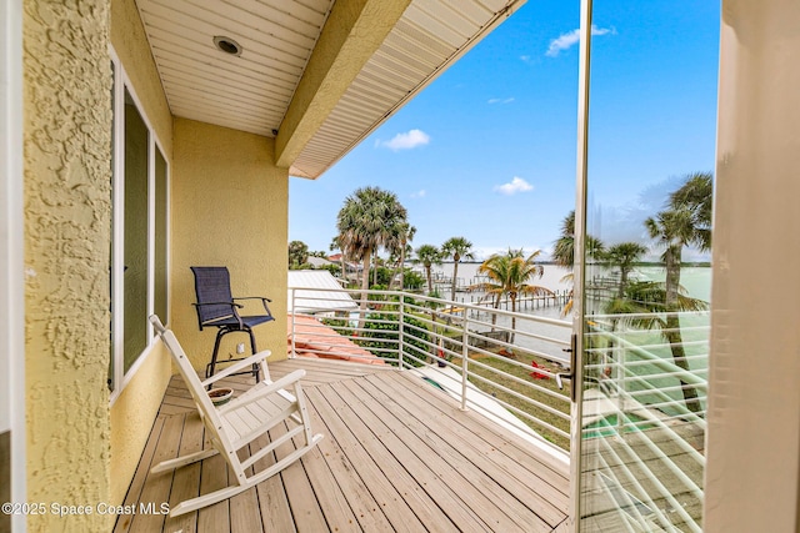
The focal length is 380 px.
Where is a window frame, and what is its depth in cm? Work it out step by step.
Pixel: (119, 232)
Edges: (111, 48), (111, 402)
Size in the image = 402 - 48 = 354 px
Real size ≈ 150.0 cm
Distance from the camera = focal length · real size / size in the image = 380 · 150.0 / 354 = 161.0 cm
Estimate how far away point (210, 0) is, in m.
1.77
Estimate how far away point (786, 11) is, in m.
0.60
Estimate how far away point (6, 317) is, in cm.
64.5
